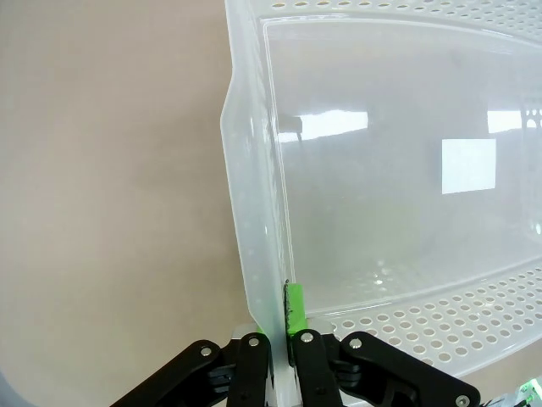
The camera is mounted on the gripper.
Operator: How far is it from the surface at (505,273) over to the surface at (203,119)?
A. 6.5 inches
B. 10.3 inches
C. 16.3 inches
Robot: B.
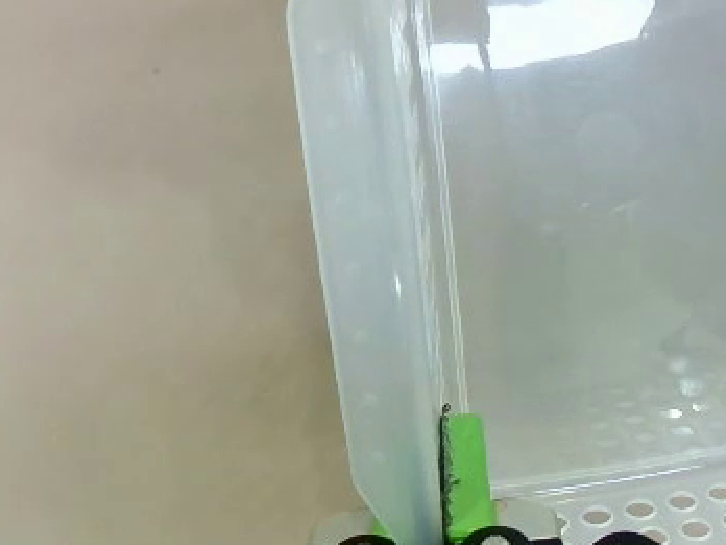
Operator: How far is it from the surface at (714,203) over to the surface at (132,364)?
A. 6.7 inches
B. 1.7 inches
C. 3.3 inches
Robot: A.
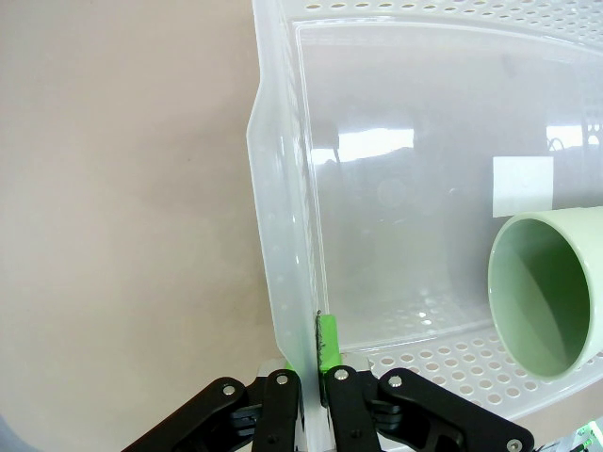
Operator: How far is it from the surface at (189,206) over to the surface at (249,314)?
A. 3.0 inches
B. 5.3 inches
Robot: A.
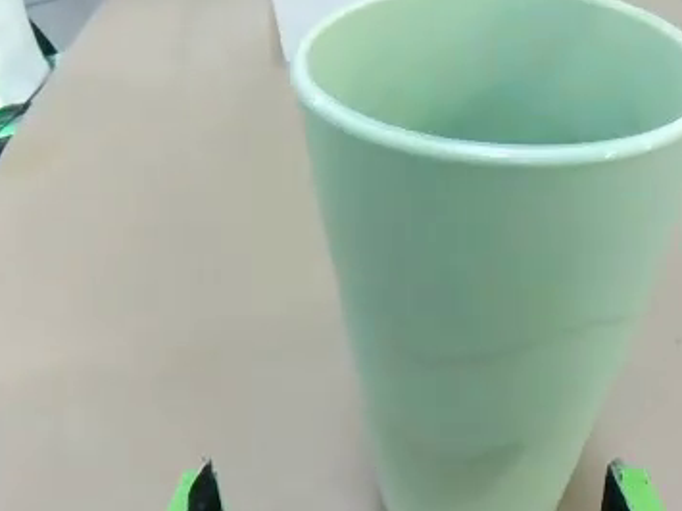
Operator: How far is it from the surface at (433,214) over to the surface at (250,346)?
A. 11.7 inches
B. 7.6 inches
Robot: B.
